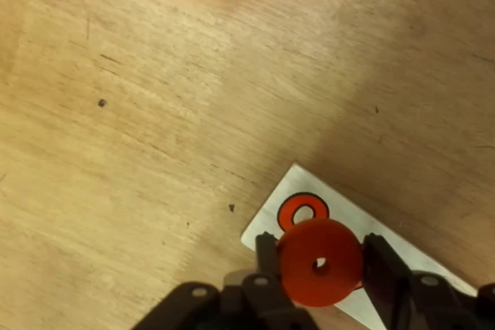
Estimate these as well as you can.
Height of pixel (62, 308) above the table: 0mm
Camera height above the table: 229mm
